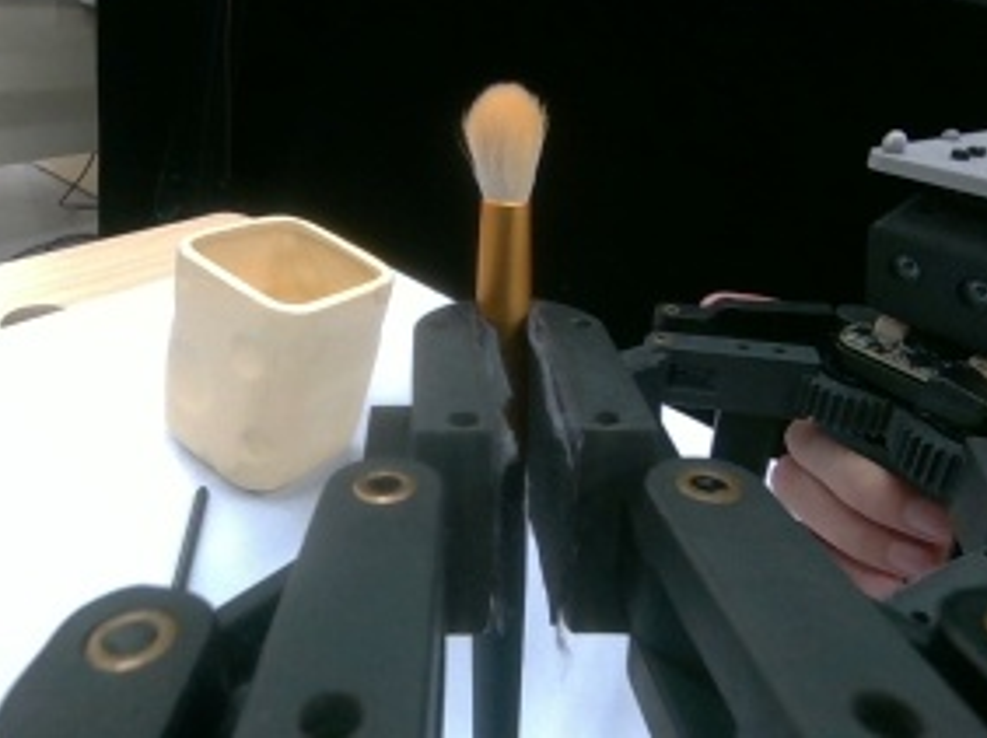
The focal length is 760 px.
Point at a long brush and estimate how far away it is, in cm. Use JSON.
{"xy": [505, 124], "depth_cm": 9.1}
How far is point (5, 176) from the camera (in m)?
2.067
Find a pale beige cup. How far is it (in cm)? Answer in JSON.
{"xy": [309, 362], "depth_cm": 33.7}
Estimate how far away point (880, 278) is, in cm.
20.9
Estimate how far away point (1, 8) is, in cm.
144.7
